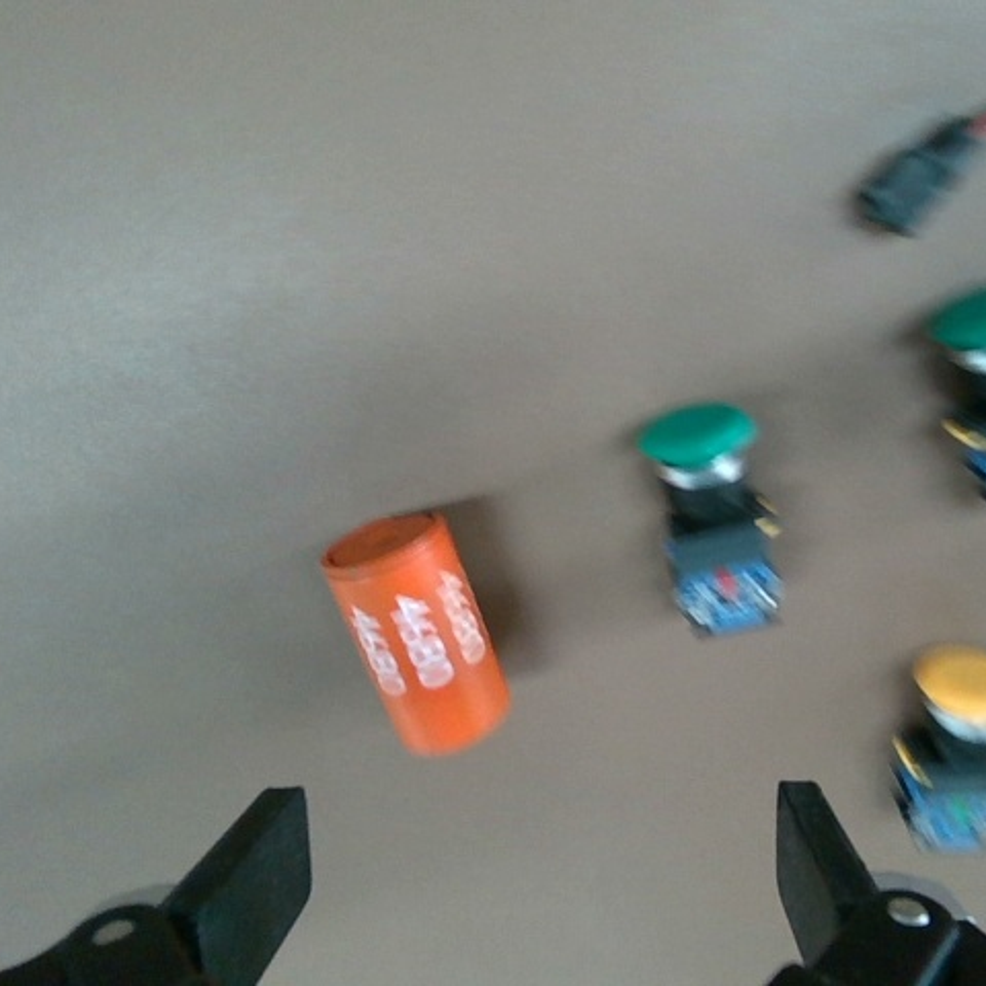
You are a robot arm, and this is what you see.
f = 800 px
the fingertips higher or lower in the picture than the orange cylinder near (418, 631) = lower
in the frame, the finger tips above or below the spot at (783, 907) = above
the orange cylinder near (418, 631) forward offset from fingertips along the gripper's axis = 11.1 centimeters
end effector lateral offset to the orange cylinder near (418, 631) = 5.2 centimeters left
